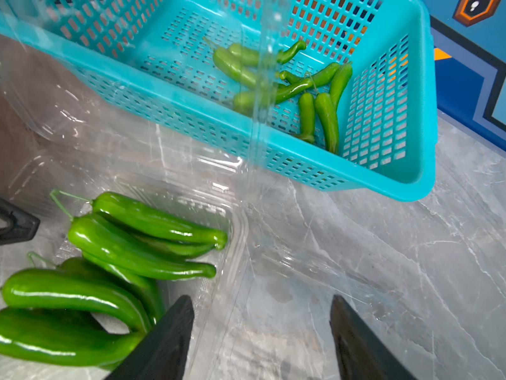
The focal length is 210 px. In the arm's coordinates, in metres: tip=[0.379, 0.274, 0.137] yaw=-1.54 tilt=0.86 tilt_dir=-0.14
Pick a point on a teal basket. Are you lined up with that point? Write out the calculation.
Teal basket: pixel (131, 46)
Where the gripper would land if lowered straight down: (235, 291)
Offset right in the picture ≈ -0.143 m
Offset up in the picture ≈ 0.253 m
Picture right, in the arm's axes = (cos(yaw), sin(yaw)) = (cos(-1.54), sin(-1.54)) = (0.031, -1.000)
Picture up, in the arm's axes = (-sin(yaw), cos(yaw)) = (1.000, 0.031)
Move = offset right × picture right + offset up × picture up = -0.143 × (0.031, -1.000) + 0.253 × (1.000, 0.031) = (0.249, 0.151) m
New position = tip + move = (0.379, 0.274) + (0.249, 0.151) = (0.628, 0.425) m
Length of the move = √(0.249² + 0.151²) = 0.291 m
Lined up (within 0.02 m)? 0.291 ≥ 0.02, so no
